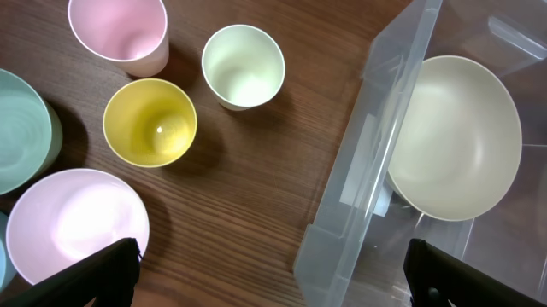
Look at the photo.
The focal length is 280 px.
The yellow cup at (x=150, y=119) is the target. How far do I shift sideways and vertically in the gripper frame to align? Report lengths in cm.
13.8 to the left and 2.9 down
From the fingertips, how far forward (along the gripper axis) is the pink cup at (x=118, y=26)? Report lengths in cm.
25.2
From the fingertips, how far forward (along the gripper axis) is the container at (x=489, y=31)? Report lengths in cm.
28.3
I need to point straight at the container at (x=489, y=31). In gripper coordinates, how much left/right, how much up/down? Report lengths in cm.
25.3 to the right and 6.0 up
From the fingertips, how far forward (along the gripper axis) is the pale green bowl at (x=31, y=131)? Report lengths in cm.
19.7
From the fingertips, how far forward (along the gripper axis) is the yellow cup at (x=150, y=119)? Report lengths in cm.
22.4
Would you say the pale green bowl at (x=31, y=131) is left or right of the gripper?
left
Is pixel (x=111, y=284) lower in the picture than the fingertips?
yes
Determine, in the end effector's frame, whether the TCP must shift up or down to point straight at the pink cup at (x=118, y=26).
up
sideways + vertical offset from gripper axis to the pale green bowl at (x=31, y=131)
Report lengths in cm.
25.4 to the left and 3.3 down
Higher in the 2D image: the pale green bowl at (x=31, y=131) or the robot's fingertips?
the pale green bowl at (x=31, y=131)
